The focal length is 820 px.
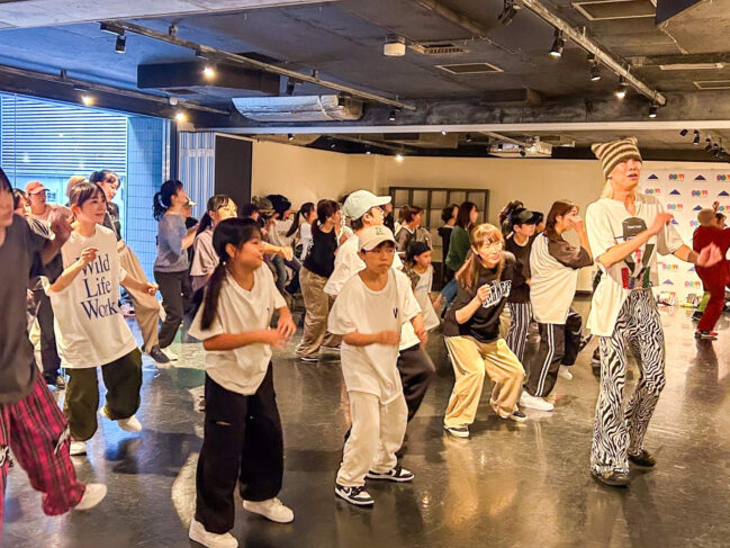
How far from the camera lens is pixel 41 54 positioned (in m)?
9.07

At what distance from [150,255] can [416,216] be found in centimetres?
620

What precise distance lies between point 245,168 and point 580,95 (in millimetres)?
5804

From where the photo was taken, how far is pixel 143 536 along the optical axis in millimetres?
3621

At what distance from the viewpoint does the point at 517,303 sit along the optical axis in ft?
20.9

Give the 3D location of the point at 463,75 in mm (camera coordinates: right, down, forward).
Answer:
(1160, -2330, 9752)

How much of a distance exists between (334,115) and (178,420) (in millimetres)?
6696

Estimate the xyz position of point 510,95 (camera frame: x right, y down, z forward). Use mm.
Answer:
(1955, -2417, 11216)

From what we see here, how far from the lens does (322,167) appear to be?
17.1 m

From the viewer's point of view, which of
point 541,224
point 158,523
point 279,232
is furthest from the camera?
point 279,232

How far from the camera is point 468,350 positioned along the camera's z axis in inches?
215

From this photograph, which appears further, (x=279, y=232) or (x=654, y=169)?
(x=654, y=169)

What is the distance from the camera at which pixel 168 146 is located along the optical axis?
13001 millimetres

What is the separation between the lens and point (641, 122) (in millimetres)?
10723

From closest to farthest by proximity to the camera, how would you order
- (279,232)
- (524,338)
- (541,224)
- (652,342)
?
1. (652,342)
2. (524,338)
3. (541,224)
4. (279,232)

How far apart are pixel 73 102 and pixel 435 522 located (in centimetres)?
903

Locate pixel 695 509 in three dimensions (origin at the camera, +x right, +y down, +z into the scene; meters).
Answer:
(1.73, 1.24, 4.36)

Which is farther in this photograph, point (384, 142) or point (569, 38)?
point (384, 142)

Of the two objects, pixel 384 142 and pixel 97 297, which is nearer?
pixel 97 297

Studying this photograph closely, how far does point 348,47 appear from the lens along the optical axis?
816 cm

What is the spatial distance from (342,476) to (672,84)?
7.80 meters

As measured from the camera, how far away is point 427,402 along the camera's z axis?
6539 millimetres

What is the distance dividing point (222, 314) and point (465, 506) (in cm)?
170
